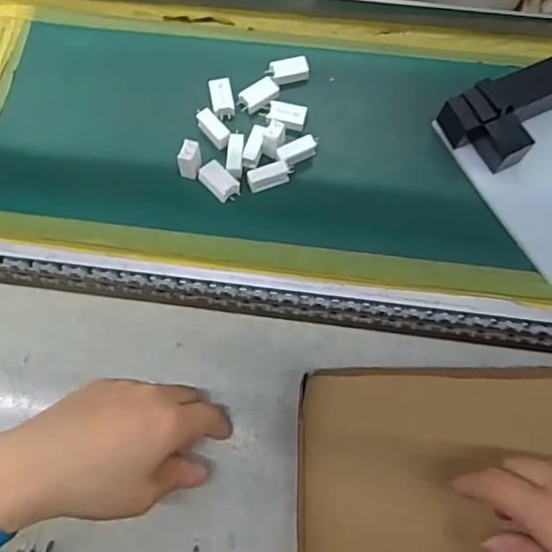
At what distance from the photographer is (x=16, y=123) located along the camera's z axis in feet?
1.142

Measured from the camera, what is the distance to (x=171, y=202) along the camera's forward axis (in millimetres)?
337

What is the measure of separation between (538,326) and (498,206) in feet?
0.249

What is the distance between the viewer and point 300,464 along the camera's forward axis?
0.401 m

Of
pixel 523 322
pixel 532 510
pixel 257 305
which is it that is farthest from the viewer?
pixel 257 305

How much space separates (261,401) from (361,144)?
20.4 centimetres

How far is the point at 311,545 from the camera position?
0.390 m

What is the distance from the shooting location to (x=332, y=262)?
319mm

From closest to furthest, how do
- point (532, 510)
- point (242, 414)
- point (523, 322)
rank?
1. point (532, 510)
2. point (523, 322)
3. point (242, 414)

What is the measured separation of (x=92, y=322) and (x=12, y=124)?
0.163 metres

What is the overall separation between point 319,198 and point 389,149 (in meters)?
0.061

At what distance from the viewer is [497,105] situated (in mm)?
323

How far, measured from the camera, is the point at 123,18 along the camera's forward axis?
370 millimetres

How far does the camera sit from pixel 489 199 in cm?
33.9

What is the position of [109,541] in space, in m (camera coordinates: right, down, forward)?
(-0.117, 0.181, 0.398)

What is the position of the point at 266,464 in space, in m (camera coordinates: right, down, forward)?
(-0.008, 0.133, 0.406)

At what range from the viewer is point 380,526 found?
38.9 cm

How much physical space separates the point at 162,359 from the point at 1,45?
26.3 centimetres

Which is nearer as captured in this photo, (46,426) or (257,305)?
(46,426)

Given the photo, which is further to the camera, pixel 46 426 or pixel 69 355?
pixel 69 355

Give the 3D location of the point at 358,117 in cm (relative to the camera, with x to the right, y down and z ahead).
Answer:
(5.7, -11.2, 35.9)

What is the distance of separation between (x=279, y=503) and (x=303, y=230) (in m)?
0.198
